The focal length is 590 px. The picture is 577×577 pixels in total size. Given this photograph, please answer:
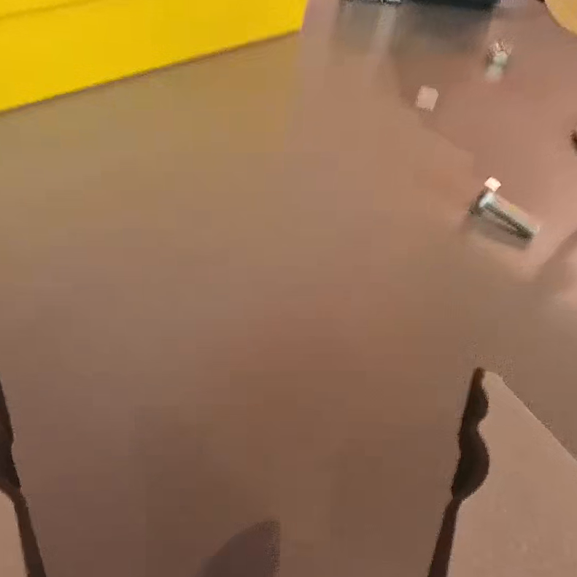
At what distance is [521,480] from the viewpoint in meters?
0.094

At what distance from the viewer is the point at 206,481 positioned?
0.212 meters

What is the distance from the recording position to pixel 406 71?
1.555ft

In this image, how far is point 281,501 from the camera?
211 millimetres

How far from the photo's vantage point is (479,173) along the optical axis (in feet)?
1.280

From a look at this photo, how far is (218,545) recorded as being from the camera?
0.194m

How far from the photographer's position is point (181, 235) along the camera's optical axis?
314 mm

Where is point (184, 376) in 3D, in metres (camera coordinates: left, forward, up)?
(0.046, 0.248, -0.040)

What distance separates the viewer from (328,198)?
0.353 metres

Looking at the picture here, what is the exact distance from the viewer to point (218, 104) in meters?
0.410
